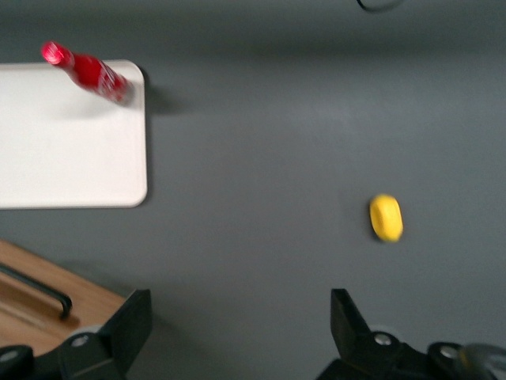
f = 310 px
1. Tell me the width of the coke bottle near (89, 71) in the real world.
1.9 in
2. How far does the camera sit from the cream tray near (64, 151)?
22.6 in
